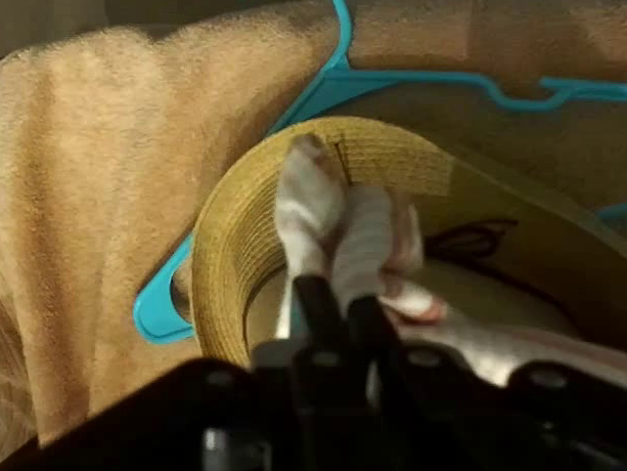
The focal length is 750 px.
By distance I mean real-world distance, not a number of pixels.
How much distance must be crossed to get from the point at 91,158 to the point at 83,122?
0.091 ft

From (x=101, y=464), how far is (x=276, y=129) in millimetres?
401

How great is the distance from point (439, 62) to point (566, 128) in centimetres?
7.6

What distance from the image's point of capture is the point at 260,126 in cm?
49.3

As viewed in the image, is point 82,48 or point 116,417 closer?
point 116,417

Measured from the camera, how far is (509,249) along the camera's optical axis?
0.428m

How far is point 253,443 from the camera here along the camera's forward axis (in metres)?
0.121

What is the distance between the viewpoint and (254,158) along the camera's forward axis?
0.458 metres

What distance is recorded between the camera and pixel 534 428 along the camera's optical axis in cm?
10.6

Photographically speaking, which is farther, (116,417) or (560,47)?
(560,47)

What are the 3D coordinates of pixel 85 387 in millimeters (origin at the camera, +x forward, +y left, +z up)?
(601, 189, -127)

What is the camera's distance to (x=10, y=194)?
540 millimetres

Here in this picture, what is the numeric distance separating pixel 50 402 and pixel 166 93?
10.78 inches

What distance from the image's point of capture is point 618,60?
0.410m

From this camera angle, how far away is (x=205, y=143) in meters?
0.511

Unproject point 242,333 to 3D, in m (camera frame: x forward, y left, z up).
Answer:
(0.467, 0.045, -0.061)

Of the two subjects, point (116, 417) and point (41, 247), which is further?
point (41, 247)

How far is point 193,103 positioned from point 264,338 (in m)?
0.177

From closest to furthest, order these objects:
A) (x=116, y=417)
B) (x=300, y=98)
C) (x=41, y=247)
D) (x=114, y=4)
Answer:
1. (x=116, y=417)
2. (x=300, y=98)
3. (x=41, y=247)
4. (x=114, y=4)

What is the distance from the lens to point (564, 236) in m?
0.410

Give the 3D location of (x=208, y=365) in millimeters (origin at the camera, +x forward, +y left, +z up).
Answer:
(119, 17, -21)

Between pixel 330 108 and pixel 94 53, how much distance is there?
0.179 meters

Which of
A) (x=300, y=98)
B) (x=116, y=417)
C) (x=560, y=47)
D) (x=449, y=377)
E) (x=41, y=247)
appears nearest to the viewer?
(x=116, y=417)
